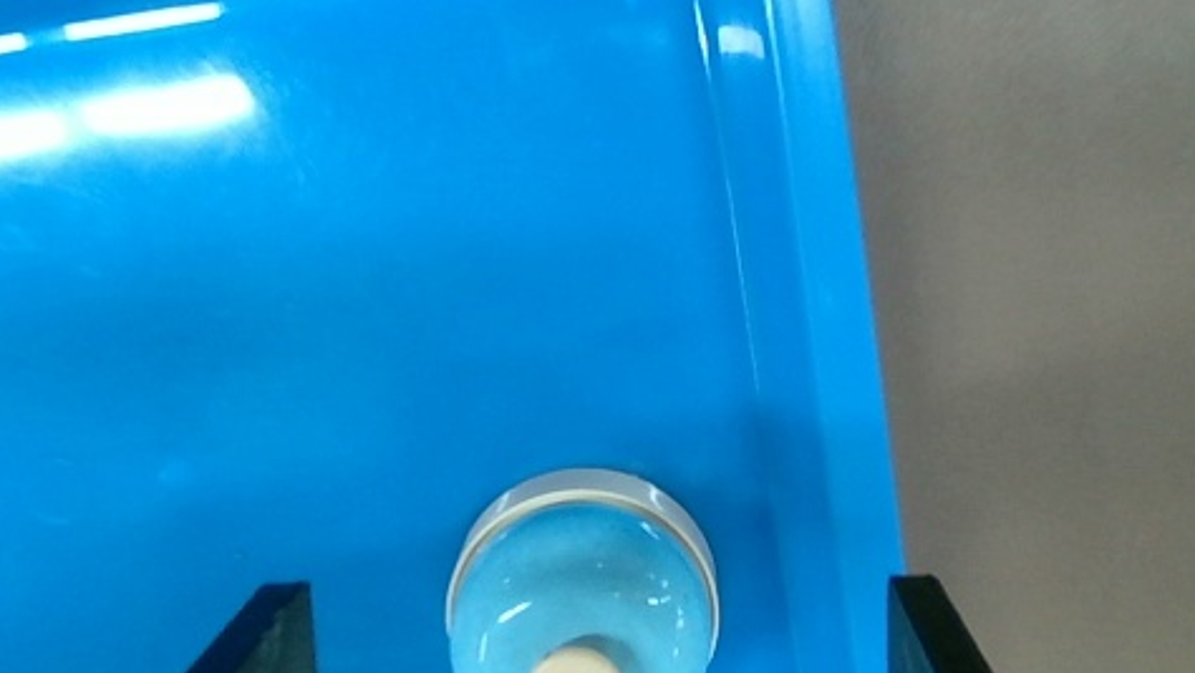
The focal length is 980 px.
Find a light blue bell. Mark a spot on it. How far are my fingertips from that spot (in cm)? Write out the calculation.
Where the fingertips would meet: pixel (599, 596), depth ≈ 16.4 cm
Light blue bell: pixel (581, 649), depth ≈ 20.1 cm
Forward = object depth - fingertip depth = 20.1 - 16.4 = 3.7 cm
Right of the fingertips ≈ -0.6 cm
Down from the fingertips ≈ 2.5 cm
Distance = sqrt(forward^2 + right^2 + down^2) = sqrt(3.7^2 + (-0.6)^2 + 2.5^2) = 4.5 cm
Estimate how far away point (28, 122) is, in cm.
22.1
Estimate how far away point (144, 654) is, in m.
0.24
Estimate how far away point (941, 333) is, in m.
0.23
